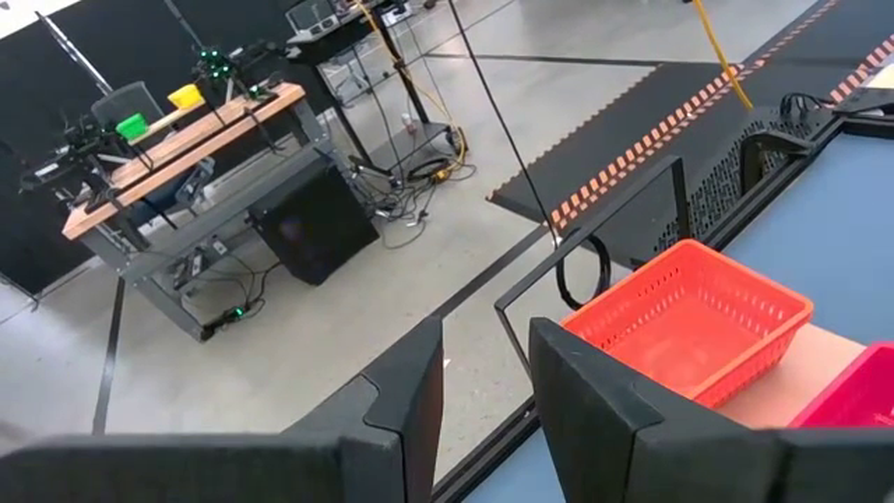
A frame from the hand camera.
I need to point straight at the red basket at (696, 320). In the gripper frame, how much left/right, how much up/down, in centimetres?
right by 19.9 / down by 12.8
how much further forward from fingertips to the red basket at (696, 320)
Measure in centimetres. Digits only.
24.6
